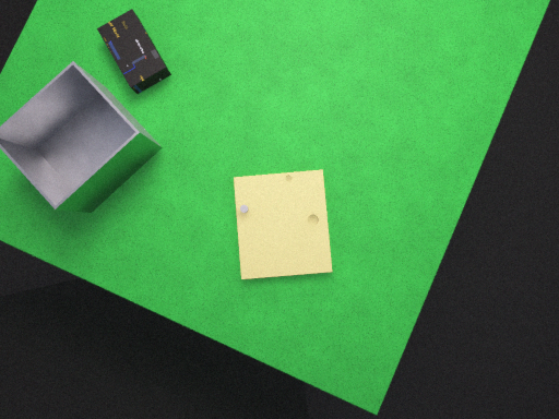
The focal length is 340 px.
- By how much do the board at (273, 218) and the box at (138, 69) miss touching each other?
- 0.243m
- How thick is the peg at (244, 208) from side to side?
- 0.015m
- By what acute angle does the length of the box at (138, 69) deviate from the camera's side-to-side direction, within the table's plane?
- 60°
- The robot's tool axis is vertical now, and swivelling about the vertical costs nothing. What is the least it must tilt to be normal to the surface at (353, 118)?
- 0°
